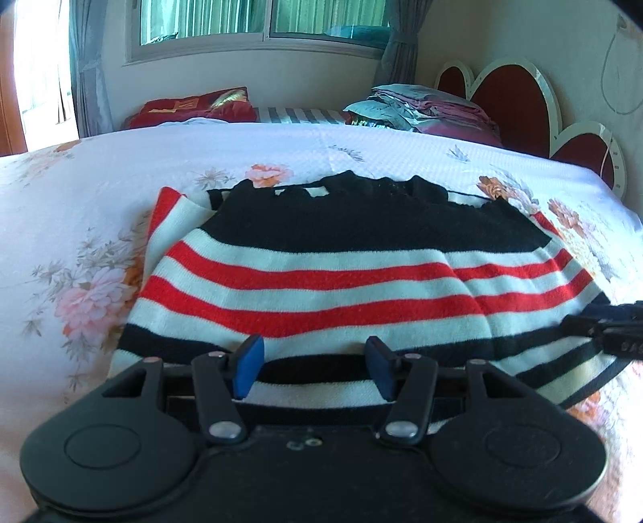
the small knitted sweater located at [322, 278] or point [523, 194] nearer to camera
the small knitted sweater located at [322, 278]
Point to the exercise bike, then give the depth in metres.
not in frame
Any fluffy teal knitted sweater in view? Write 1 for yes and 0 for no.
0
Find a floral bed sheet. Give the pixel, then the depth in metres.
[72, 225], 0.233 m
